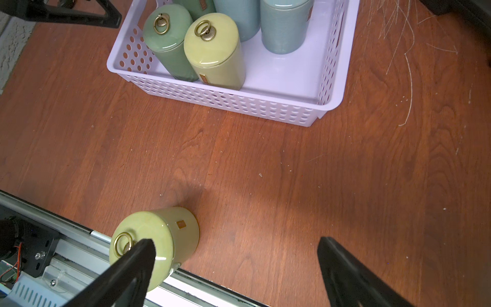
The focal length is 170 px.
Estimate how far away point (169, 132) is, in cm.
31.6
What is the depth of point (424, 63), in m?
0.26
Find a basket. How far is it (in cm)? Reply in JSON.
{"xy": [292, 88], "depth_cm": 28.9}
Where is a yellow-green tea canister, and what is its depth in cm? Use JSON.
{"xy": [169, 225], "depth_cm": 19.9}
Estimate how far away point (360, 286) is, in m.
0.07
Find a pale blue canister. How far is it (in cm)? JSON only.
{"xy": [285, 15], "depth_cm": 23.8}
